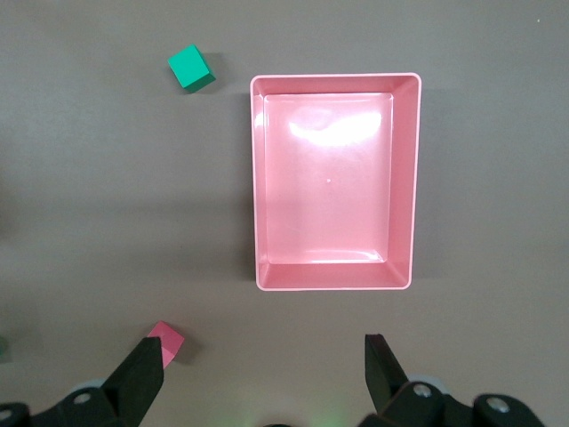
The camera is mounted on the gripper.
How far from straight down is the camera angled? 11 deg
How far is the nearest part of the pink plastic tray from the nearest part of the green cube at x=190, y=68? 72 mm
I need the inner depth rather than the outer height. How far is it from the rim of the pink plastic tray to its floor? 89 mm
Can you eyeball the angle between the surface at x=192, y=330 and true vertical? 90 deg
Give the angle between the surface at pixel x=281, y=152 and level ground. 1 deg
